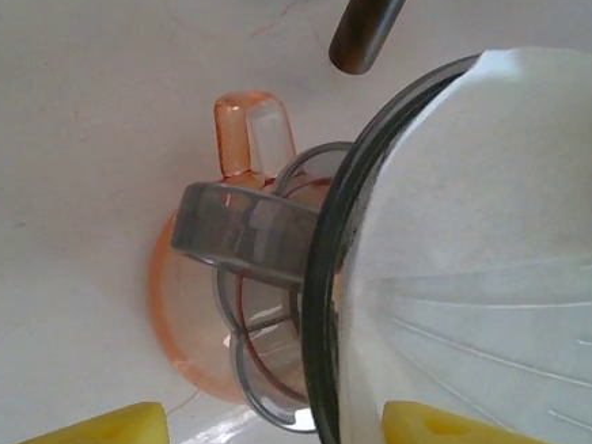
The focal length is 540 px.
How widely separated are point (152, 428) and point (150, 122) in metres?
0.18

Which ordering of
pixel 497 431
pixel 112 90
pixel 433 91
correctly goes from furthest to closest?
pixel 112 90
pixel 433 91
pixel 497 431

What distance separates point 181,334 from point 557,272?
0.514ft

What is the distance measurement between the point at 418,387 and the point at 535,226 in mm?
49

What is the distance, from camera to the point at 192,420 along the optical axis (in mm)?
236

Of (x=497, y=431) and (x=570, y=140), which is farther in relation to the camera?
(x=570, y=140)

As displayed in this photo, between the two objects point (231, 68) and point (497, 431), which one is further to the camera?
point (231, 68)

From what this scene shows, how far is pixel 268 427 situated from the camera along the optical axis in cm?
25.1

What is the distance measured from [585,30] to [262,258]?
370 mm

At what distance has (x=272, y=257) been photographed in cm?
9.5

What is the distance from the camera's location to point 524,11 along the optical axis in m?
0.35

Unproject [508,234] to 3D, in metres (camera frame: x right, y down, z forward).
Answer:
(0.052, 0.003, 0.134)

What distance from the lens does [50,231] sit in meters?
0.22

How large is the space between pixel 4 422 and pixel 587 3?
0.43 meters

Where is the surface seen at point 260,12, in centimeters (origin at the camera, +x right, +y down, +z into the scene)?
(-1.8, -10.5, 26.8)

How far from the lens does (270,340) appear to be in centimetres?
15.8

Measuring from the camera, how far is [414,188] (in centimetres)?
12.1

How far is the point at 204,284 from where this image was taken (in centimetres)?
24.2

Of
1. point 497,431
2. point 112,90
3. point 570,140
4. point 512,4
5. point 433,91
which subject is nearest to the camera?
point 497,431

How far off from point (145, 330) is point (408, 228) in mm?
146

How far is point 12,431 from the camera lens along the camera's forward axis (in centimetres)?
20.4

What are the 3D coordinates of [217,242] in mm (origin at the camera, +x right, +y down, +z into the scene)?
(-14, 4, 97)

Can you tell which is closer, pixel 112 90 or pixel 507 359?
pixel 507 359
